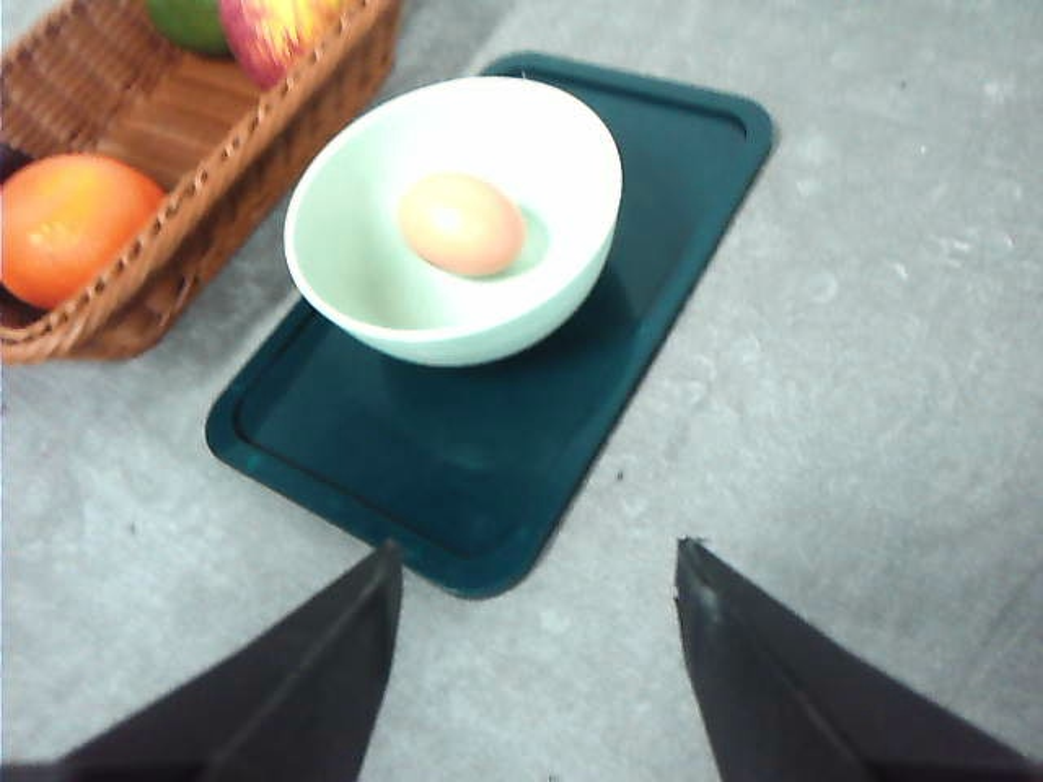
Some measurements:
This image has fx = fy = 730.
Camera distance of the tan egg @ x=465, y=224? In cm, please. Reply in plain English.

The depth is 30.4 cm.

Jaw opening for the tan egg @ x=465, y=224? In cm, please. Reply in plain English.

Somewhere near 5.6 cm.

